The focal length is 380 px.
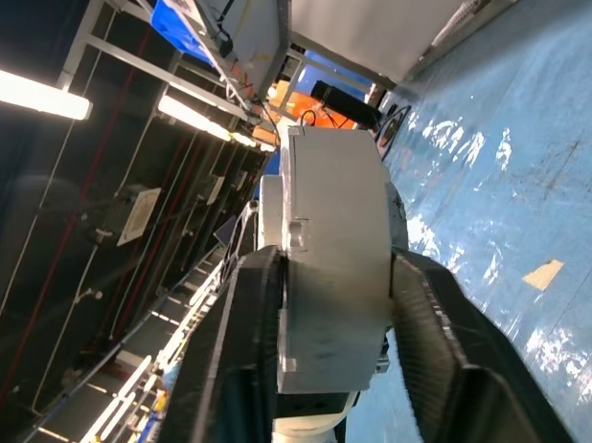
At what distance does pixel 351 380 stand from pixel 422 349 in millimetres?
35

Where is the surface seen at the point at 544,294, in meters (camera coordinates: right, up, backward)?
(0.167, -0.049, -0.255)

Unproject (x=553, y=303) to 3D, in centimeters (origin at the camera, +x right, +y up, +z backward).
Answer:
(16.6, -5.3, -24.5)

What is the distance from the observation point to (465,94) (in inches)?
22.99

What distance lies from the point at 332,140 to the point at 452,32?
0.829 m

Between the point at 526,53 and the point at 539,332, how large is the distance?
359mm

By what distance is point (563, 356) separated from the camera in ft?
0.726

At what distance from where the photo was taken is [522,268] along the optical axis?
11.30 inches

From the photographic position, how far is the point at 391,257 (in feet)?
0.297

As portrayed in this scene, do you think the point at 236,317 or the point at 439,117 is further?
the point at 439,117

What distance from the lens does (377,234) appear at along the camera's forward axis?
0.300 feet

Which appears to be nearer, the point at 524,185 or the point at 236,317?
the point at 236,317

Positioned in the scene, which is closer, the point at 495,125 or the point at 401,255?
the point at 401,255

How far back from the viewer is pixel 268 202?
12.7 centimetres

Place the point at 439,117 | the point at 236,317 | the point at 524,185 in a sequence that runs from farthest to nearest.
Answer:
the point at 439,117 → the point at 524,185 → the point at 236,317

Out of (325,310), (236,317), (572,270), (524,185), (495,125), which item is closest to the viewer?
(236,317)

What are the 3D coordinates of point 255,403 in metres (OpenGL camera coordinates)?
(-0.007, -0.030, -0.062)

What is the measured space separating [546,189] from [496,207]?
0.059m

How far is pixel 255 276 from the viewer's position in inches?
3.04

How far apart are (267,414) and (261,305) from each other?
19mm

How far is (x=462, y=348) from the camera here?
0.063 meters

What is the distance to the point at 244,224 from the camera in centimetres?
14.3

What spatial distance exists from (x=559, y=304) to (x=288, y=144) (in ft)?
0.750
